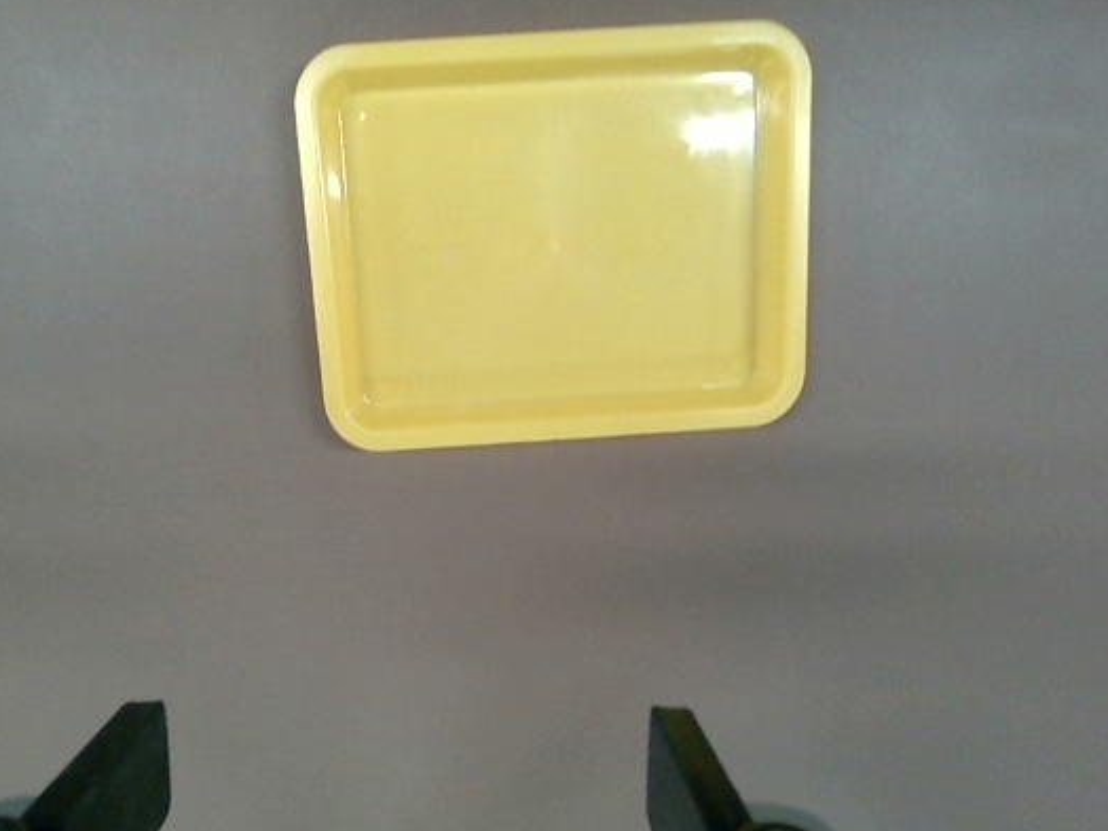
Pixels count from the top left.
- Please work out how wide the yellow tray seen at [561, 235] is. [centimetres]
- about 33.3 centimetres
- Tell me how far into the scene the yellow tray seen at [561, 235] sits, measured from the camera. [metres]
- about 0.568 metres
